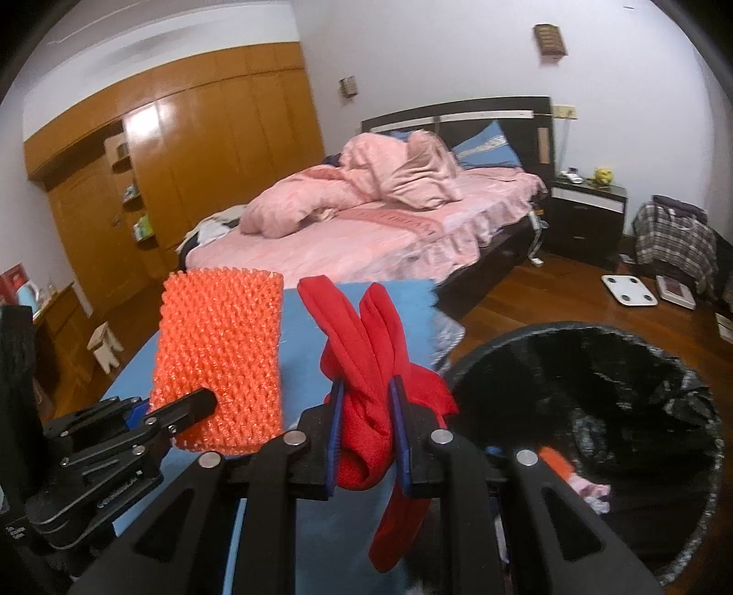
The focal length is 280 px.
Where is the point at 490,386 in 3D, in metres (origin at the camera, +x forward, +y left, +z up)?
(0.275, -0.133, -0.080)

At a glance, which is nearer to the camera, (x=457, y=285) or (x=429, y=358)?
(x=429, y=358)

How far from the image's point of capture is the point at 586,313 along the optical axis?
39.06 inches

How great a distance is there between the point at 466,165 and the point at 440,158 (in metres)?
0.750

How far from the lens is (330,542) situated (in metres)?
0.164

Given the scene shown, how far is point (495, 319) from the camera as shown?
3.658ft

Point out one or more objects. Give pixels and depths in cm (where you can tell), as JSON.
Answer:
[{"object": "red cloth", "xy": [366, 347], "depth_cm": 11.8}, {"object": "plaid bag", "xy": [677, 242]}, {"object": "dark nightstand", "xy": [586, 214], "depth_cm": 115.6}, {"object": "white scale", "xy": [630, 289]}, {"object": "wooden wardrobe", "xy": [183, 160], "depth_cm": 218.9}, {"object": "black-lined trash bin", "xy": [642, 366]}]

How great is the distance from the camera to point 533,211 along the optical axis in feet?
4.288

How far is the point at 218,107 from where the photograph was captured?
2.172 m

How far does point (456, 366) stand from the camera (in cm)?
27.2

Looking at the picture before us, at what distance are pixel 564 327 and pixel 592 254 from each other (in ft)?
4.922

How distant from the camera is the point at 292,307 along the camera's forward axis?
1.563 ft

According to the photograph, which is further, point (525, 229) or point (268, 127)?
point (268, 127)

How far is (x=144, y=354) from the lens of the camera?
0.456 m

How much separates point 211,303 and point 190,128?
325.9 cm

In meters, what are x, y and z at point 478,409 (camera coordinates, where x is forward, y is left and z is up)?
(0.266, -0.117, -0.101)

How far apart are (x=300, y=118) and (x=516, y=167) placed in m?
2.758

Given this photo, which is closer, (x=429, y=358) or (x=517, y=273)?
(x=429, y=358)
